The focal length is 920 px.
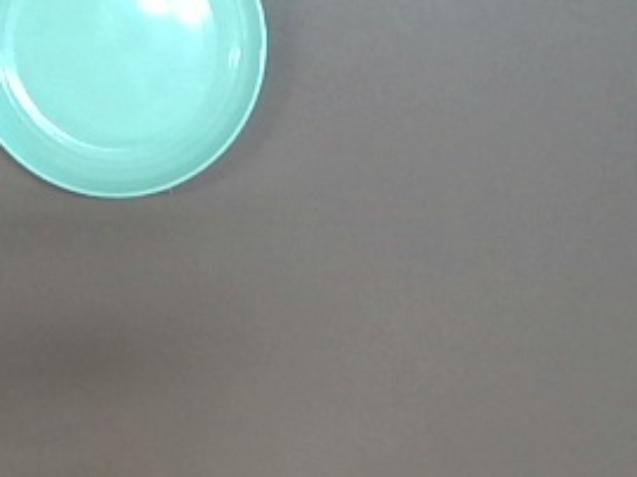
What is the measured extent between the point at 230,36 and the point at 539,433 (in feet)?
1.185

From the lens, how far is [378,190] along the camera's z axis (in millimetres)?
644

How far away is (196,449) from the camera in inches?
26.21

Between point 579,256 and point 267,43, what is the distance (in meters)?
0.263

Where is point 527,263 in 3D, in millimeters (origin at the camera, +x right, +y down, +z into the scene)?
(143, 17, 665)

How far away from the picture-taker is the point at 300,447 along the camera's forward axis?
67.3 centimetres

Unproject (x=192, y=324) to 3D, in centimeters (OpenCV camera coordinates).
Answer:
(-9.1, 6.1, 64.8)

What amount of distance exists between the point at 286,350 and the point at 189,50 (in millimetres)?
221

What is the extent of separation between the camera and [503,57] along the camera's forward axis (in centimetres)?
63.6

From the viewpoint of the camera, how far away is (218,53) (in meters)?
0.611

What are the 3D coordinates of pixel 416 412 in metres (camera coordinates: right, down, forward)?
(0.069, 0.126, 0.677)

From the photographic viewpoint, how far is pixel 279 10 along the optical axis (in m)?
0.614

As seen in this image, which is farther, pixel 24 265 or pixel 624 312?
pixel 624 312

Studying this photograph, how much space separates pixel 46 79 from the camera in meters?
0.601

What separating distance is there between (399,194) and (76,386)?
0.268 metres

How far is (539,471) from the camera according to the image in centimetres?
69.6

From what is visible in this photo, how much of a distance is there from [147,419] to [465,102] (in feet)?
1.040

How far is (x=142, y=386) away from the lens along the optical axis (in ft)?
2.141

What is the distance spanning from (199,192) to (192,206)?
1.1 centimetres
